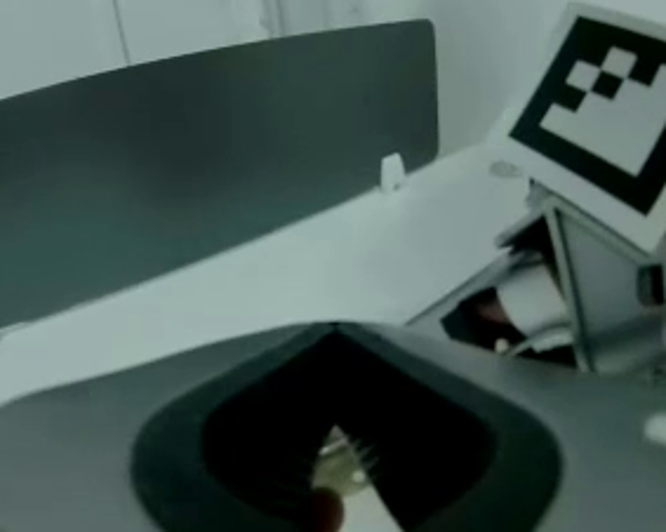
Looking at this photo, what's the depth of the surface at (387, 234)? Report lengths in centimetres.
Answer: 45.0 centimetres or so.
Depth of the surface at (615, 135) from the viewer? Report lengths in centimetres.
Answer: About 8.3 centimetres.
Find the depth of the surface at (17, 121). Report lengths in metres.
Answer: 0.235 metres from the camera.
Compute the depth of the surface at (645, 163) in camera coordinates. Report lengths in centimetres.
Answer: I'd say 7.7 centimetres.
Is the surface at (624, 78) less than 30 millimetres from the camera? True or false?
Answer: False.
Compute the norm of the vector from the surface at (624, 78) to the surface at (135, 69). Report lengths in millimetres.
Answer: Looks like 359 millimetres.
